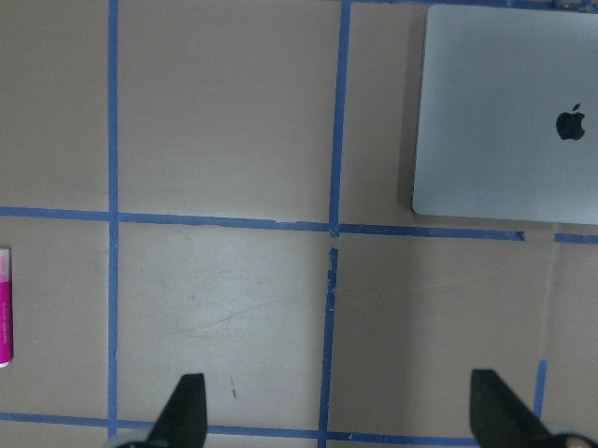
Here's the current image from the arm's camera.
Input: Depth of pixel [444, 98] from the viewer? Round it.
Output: 45 centimeters
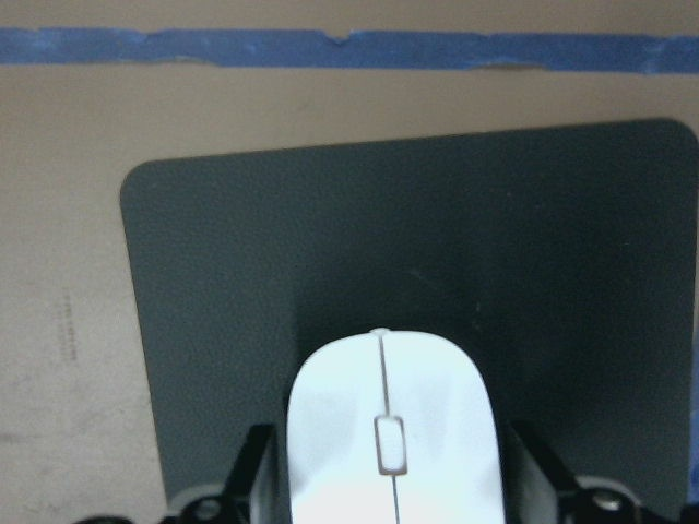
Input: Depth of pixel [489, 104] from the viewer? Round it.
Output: 14 centimeters
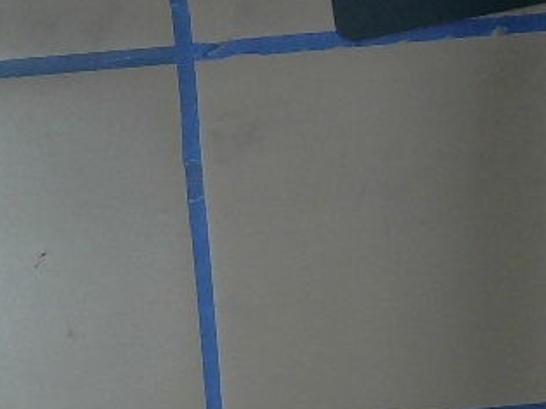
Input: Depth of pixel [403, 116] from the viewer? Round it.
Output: 47 centimeters
